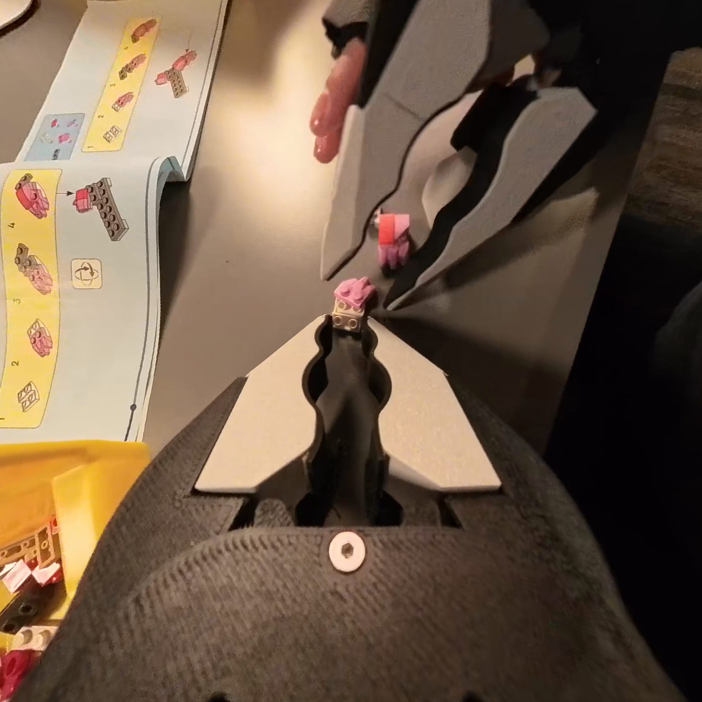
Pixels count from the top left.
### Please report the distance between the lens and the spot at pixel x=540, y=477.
0.066 metres

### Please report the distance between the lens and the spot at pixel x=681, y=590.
0.166 metres

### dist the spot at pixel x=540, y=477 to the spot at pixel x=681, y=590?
0.205 metres

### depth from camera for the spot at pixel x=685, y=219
0.908 metres

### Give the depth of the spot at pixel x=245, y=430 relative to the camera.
0.077 metres

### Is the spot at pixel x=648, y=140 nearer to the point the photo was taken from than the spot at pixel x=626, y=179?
nope

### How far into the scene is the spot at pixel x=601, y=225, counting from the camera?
0.160 metres

